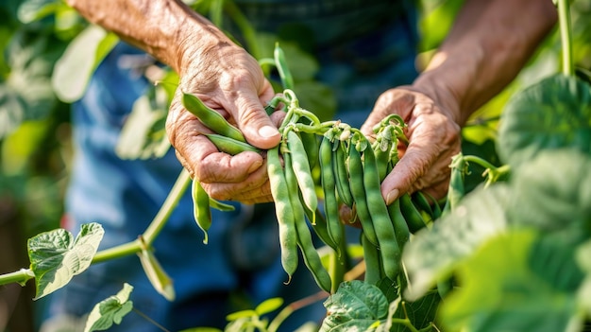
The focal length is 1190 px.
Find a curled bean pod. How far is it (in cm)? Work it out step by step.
Position in the image: (304, 230)
Endpoints: (283, 154), (322, 288)
Size in pixels = √((322 - 283)² + (288 - 154)²) = 140 px
True size ≈ 12.0 cm
Distance = focal length × true size / size in pixels = 1190 × 12.0 / 140 = 102.0 cm
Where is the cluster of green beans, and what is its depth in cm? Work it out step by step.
Position in the image: (327, 187)
Endpoints: (183, 104), (410, 236)
Size in pixels = √((410 - 183)² + (236 - 104)²) = 263 px
True size ≈ 22.8 cm
Distance = focal length × true size / size in pixels = 1190 × 22.8 / 263 = 103.2 cm
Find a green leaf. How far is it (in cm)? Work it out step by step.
Position in the image: (454, 238)
Endpoints: (405, 294), (507, 187)
Size in pixels = √((507 - 405)² + (294 - 187)²) = 148 px
True size ≈ 9.6 cm
Distance = focal length × true size / size in pixels = 1190 × 9.6 / 148 = 77.2 cm
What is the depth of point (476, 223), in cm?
78.5
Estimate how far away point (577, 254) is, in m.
0.735
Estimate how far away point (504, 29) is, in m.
1.435
